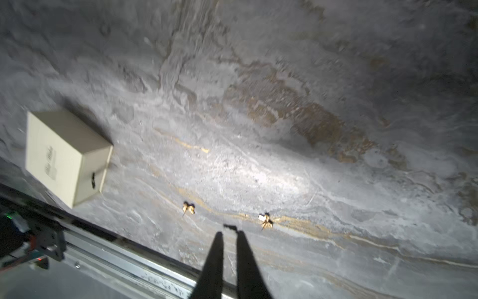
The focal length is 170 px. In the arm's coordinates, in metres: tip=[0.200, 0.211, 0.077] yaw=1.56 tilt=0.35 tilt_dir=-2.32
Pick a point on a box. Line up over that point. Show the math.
Box: pixel (68, 154)
Where the gripper would land: (252, 183)
Gap right in the picture ≈ -0.192 m
Gap up in the picture ≈ 0.022 m
Picture right, in the arm's axes = (cos(yaw), sin(yaw)) = (cos(1.56), sin(1.56)) = (0.011, 1.000)
Picture up, in the arm's axes = (-sin(yaw), cos(yaw)) = (-1.000, 0.011)
Move = gap right * picture right + gap up * picture up = -0.192 * (0.011, 1.000) + 0.022 * (-1.000, 0.011) = (-0.024, -0.192) m
Goal = tip + move = (0.200, 0.211) + (-0.024, -0.192) = (0.176, 0.019) m
Distance to move = sqrt((-0.024)^2 + (-0.192)^2) = 0.193 m
Already lined up (within 0.02 m)? 0.193 >= 0.02, so no
